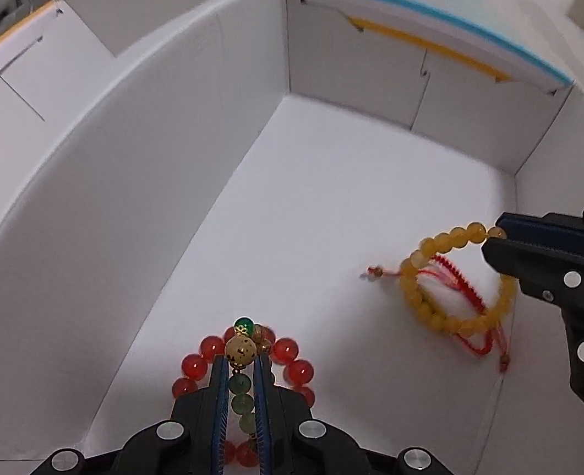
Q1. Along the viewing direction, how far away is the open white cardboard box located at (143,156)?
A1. 5.5 inches

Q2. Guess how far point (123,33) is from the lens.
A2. 11.0 inches

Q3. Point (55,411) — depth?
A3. 4.5 inches

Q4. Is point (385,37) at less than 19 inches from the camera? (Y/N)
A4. Y

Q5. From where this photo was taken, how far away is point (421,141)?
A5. 10.6 inches

